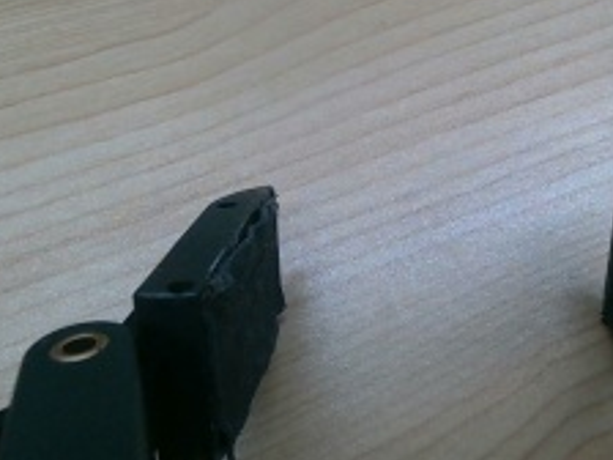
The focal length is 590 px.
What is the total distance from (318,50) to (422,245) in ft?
0.178

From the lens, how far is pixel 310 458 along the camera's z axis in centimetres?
9.7

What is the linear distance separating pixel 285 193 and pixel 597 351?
0.065 metres

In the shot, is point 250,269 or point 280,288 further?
point 280,288

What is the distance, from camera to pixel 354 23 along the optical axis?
0.139 metres

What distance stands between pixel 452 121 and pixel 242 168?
0.045 metres

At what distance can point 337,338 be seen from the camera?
0.106 m

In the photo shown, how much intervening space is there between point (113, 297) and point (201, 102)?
1.80 inches

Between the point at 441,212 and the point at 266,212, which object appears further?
the point at 441,212

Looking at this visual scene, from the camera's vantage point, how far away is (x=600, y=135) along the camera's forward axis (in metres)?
0.118

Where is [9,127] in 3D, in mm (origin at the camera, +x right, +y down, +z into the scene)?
(-63, -22, 135)

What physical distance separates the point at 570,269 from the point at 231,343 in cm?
6.6

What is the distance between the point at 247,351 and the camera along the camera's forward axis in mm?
80

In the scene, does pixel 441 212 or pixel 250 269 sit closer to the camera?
pixel 250 269

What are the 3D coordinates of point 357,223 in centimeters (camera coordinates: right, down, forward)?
(1.0, -0.1, 11.5)

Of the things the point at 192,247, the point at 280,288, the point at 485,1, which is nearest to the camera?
the point at 192,247

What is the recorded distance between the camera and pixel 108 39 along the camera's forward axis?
14.4cm

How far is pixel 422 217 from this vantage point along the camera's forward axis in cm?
11.4

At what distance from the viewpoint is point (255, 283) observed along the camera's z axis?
0.271ft

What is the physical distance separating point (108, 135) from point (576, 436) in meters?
0.108

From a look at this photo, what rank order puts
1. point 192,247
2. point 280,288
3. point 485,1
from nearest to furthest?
point 192,247
point 280,288
point 485,1

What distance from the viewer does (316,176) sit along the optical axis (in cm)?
12.1

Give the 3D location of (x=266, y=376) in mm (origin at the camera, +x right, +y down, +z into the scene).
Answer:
(-6, 25, 104)
